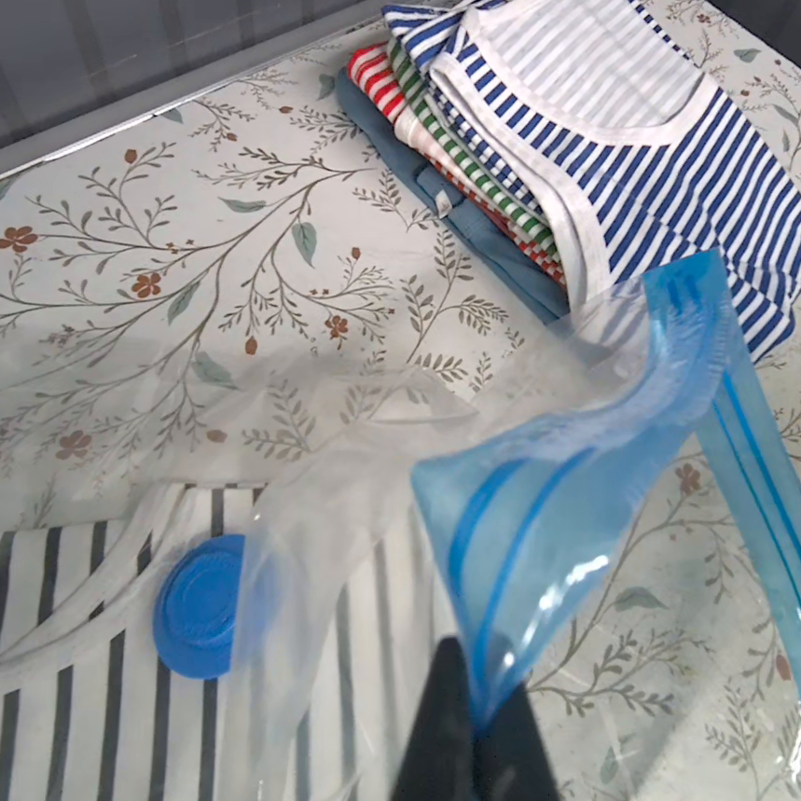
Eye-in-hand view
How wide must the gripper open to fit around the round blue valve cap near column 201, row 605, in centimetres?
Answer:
3.1 centimetres.
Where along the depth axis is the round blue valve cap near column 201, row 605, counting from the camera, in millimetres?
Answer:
258 millimetres.
